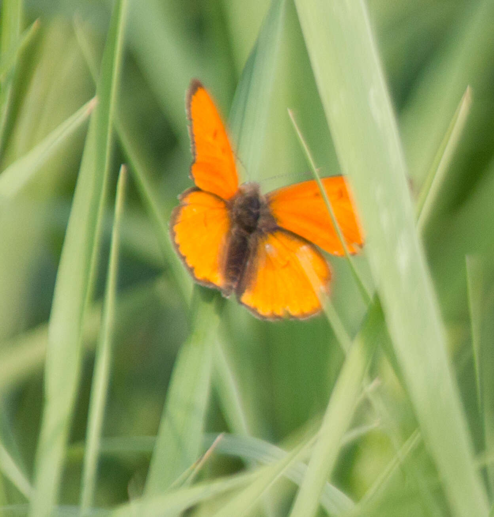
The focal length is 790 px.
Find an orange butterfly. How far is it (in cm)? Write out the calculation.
Pixel: (254, 227)
Edge pixels: (186, 98), (321, 307)
Span in the image = √((321 − 186)² + (307 − 98)²) = 249 px
Actual span ≈ 3.9 cm
Depth = focal length × actual span ÷ span in the image = 790 × 3.9 ÷ 249 = 12.4 cm
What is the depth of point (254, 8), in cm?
12.2
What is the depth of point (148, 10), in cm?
12.6
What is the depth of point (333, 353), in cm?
11.5
